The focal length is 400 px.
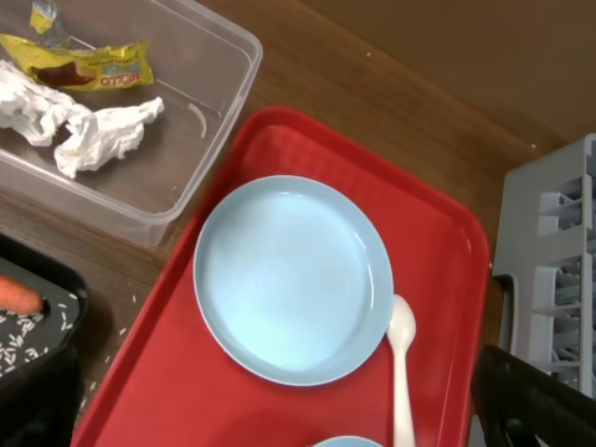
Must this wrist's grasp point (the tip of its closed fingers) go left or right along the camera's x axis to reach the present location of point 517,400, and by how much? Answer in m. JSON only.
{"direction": "right", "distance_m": 0.048}

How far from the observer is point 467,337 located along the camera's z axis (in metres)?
0.408

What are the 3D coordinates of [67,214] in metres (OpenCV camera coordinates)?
(-0.187, -0.008, 0.318)

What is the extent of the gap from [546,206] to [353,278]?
0.234 metres

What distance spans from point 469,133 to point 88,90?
1.487 feet

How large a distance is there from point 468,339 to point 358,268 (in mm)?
133

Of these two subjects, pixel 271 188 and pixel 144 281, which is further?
pixel 271 188

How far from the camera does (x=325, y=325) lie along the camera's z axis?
1.185 feet

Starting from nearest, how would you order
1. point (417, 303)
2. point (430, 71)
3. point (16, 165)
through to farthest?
1. point (16, 165)
2. point (417, 303)
3. point (430, 71)

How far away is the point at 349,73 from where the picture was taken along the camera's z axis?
0.496 metres

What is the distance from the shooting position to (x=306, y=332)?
353 millimetres

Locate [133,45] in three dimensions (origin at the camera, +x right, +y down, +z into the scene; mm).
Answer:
(-141, -153, 338)

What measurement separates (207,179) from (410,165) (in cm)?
24.1

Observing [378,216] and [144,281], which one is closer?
[144,281]

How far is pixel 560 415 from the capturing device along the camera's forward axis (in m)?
0.069

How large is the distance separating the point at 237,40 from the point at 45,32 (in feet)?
0.546

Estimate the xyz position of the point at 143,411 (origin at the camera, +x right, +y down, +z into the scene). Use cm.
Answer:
(-11.4, 13.8, 28.8)

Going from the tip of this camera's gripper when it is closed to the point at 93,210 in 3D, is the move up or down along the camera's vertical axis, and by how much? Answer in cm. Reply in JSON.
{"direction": "up", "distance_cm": 4.4}

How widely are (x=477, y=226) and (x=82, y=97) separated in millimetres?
426

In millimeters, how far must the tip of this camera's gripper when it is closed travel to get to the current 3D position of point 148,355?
245

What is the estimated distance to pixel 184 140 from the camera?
380mm

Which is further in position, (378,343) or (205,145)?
(205,145)

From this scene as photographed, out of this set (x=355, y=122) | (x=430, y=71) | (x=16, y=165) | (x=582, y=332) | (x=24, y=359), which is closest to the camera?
(x=16, y=165)

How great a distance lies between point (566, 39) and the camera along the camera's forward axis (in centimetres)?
45.0

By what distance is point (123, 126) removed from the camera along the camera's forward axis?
0.329m

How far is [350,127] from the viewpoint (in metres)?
0.466

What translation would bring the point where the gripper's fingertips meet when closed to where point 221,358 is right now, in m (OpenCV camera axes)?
(-0.057, 0.075, 0.227)
